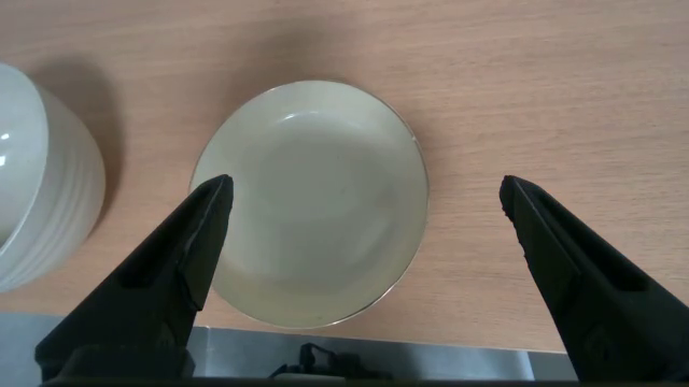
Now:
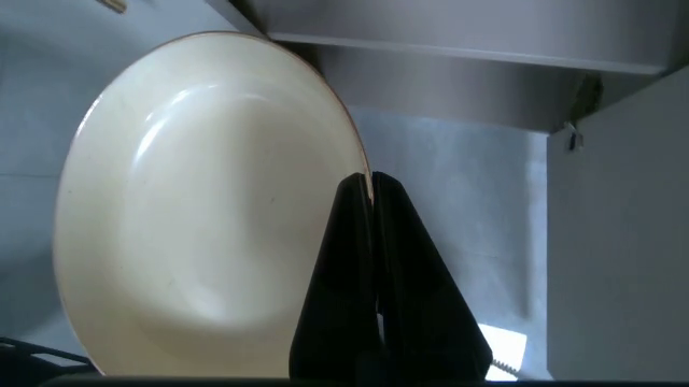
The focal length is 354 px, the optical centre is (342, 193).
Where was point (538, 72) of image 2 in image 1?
hidden
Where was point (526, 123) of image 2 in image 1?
hidden
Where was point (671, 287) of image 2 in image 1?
out of view
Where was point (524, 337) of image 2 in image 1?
out of view
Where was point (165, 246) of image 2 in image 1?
out of view
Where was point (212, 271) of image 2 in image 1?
out of view
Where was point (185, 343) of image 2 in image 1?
out of view
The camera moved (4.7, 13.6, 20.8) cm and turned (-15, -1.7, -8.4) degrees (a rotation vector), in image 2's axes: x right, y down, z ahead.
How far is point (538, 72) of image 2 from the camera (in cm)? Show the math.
Same point in image 1: hidden, so can't triangulate
Depth by eye ~ 57.6 cm
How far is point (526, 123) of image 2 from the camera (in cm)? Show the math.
Same point in image 1: hidden, so can't triangulate
Depth by eye ~ 58.4 cm
